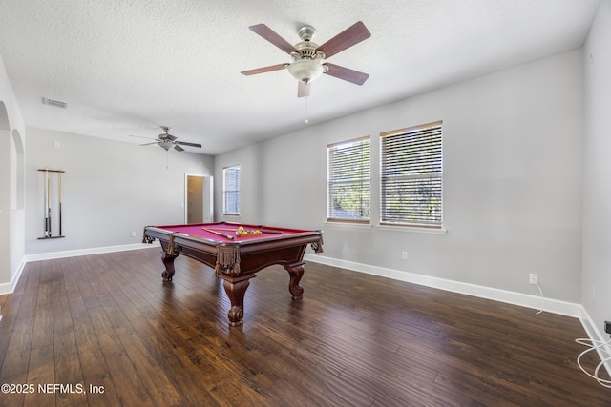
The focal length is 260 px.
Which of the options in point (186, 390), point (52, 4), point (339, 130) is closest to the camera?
point (186, 390)

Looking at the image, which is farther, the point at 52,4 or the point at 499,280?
the point at 499,280

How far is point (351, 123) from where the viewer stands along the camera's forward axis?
4.50 m

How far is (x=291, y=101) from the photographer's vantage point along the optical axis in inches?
155

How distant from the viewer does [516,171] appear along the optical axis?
9.49 feet

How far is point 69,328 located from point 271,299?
192 cm

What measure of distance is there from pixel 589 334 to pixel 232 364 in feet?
9.83

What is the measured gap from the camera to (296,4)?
79.1 inches

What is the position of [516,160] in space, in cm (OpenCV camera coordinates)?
(238, -49, 289)

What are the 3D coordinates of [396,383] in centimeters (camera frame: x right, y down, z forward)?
(58, 116, 164)

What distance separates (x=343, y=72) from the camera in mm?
2400

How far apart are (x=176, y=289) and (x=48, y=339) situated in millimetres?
1383

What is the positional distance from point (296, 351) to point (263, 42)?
279 cm

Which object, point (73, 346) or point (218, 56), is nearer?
point (73, 346)

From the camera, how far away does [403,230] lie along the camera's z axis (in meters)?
3.80

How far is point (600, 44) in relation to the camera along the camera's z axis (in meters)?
2.08

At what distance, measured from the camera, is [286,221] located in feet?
18.6

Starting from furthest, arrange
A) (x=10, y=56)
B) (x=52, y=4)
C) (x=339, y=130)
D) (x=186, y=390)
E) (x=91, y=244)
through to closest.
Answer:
1. (x=91, y=244)
2. (x=339, y=130)
3. (x=10, y=56)
4. (x=52, y=4)
5. (x=186, y=390)

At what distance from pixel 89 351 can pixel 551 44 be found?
4.95 meters

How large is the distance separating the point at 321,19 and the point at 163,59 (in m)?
1.77

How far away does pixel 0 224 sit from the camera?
3258 millimetres

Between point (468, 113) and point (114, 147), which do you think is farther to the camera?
point (114, 147)

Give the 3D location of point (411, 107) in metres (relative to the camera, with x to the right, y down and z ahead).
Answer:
(1.55, -1.41, 3.73)
